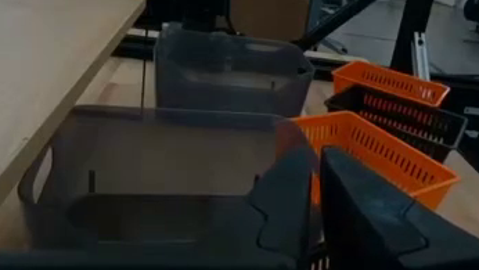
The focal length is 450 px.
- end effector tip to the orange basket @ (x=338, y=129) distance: 417 mm.
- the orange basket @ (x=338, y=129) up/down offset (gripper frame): Down 163 mm.
